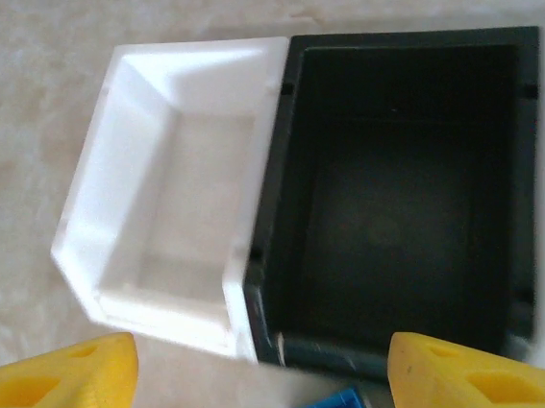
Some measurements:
Work out how far the black tray located at (405, 215) is from the camera's viewpoint.
(A) 0.05m (B) 0.52m (C) 0.11m (D) 0.24m
-> (D) 0.24m
What depth does the camera see the surface at (208, 300) at?
(A) 0.39m (B) 0.57m (C) 0.26m
-> (C) 0.26m
By what amount is the surface at (162, 216) deeper than the surface at (524, 205)?
(A) 0.20m (B) 0.13m
-> (B) 0.13m
Which of the surface at (249, 65) and the surface at (215, 6) is at the greater distance from the camera?
(A) the surface at (215, 6) (B) the surface at (249, 65)
-> (A) the surface at (215, 6)
Please tell me the depth of the surface at (121, 266) as seen from the camera.
(A) 0.18m (B) 0.26m
-> (B) 0.26m
Looking at this photo, what's the depth of the surface at (287, 90)?
(A) 0.11m (B) 0.20m
-> (B) 0.20m
